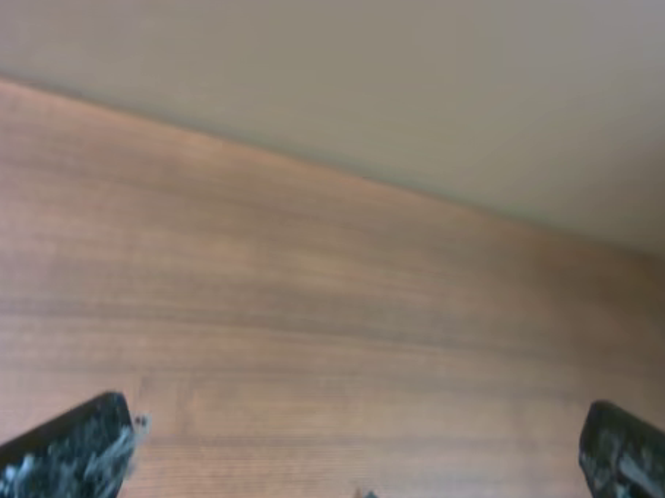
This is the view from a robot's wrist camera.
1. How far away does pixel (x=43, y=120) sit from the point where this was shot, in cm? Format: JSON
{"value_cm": 46.5}
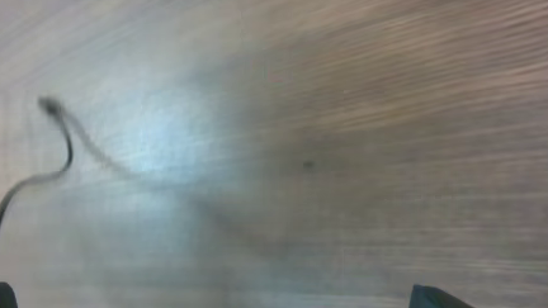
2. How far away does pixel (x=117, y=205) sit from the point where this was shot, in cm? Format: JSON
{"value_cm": 28.7}
